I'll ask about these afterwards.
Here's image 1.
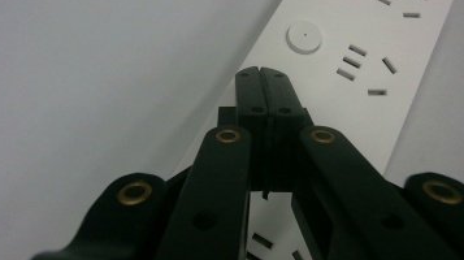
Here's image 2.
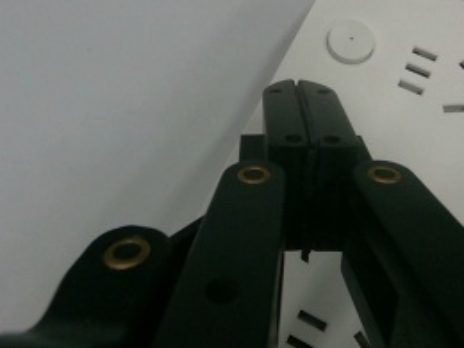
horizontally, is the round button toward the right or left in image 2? right
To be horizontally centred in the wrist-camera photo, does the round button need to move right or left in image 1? left
